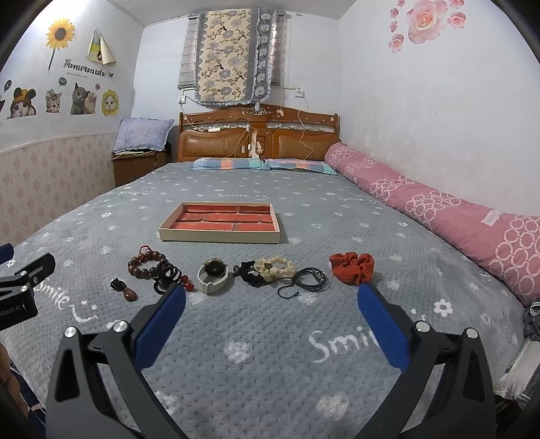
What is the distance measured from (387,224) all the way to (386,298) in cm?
44.9

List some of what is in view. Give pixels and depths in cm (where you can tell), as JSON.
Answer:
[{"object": "rolled pink quilt", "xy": [456, 213]}, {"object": "shallow tray", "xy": [219, 236], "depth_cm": 53.1}]

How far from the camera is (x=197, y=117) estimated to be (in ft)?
6.641

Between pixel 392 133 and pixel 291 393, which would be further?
pixel 392 133

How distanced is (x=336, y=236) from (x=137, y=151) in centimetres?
211.4

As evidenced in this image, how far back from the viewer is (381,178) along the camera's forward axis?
1132 mm

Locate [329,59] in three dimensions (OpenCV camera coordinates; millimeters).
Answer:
(704, -1935, 1846)

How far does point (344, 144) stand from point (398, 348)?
2141 mm

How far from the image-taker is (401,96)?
1.012 meters

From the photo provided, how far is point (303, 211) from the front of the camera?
80.3 cm

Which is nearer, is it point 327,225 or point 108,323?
point 108,323

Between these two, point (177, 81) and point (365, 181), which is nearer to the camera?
point (365, 181)

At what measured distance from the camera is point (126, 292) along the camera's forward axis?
0.305m

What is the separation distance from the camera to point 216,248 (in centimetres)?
50.9

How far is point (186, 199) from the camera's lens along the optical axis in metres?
0.896

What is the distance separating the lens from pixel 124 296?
304 millimetres

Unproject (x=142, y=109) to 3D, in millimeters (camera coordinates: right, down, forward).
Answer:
(-1583, -1384, 1923)

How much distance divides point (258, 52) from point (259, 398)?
102.58 inches
